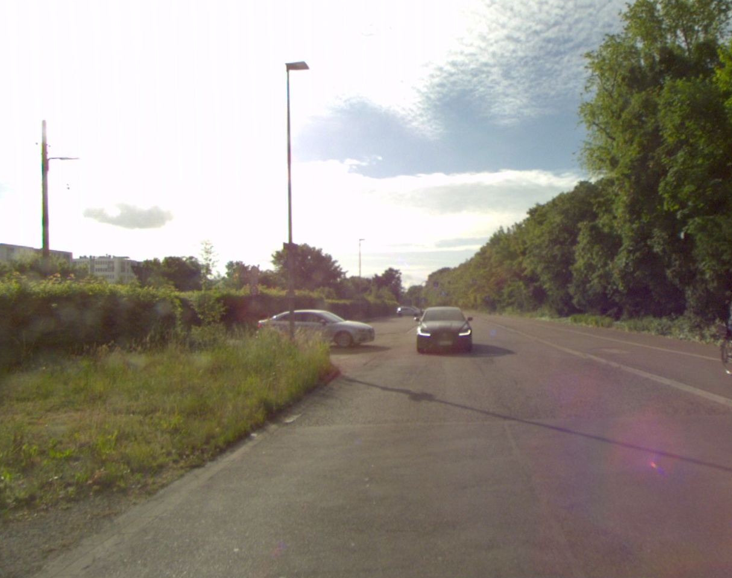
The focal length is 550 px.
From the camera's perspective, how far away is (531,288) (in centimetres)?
5492

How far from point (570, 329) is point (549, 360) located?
1117 centimetres

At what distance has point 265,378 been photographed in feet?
33.7

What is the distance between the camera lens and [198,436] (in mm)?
6959

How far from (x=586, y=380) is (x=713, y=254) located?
40.3ft

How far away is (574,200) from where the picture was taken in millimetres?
40297

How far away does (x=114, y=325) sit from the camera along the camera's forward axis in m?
17.4

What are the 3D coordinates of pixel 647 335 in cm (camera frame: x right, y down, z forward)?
(898, 146, 1604)

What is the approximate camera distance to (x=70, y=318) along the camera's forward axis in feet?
49.6

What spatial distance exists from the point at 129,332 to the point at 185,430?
11183 mm

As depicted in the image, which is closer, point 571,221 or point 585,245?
point 585,245

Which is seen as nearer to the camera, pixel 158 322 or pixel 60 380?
pixel 60 380

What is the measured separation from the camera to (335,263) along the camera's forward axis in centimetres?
7407

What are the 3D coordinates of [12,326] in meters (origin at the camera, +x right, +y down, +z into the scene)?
(-7.40, 0.86, 13.43)

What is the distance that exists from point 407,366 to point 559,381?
7.04 m

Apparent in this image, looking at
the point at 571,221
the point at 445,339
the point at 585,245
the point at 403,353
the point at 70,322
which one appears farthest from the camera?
the point at 571,221

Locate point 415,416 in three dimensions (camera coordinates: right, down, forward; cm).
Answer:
(82, 194, 826)

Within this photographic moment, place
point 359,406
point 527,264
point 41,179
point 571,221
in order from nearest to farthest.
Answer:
point 359,406
point 41,179
point 571,221
point 527,264

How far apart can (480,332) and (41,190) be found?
16.6 m

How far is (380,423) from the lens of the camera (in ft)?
26.0

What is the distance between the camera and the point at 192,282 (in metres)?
78.9

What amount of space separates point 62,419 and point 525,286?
58.0 metres

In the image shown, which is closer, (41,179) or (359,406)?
(359,406)
